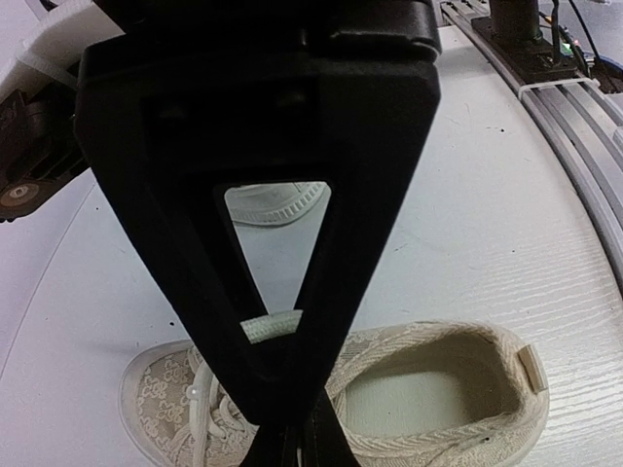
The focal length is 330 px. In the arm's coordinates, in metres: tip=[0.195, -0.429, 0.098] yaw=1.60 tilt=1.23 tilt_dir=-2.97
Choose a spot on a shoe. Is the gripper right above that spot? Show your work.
Shoe: pixel (274, 204)
Spot straight below the gripper: (304, 395)
Offset right in the picture: about -0.052 m
Offset up in the picture: about 0.173 m
Picture right, in the arm's axes = (cos(yaw), sin(yaw)) = (cos(1.60), sin(1.60)) = (-0.029, 1.000)
Picture up, in the arm's axes = (-sin(yaw), cos(yaw)) = (-1.000, -0.029)
Move = offset right * picture right + offset up * picture up = -0.052 * (-0.029, 1.000) + 0.173 * (-1.000, -0.029) = (-0.171, -0.057) m
Goal = tip + move = (0.195, -0.429) + (-0.171, -0.057) = (0.024, -0.486) m
Distance to move = sqrt((-0.171)^2 + (-0.057)^2) = 0.180 m
Lined up (within 0.02 m)? 0.180 >= 0.02, so no
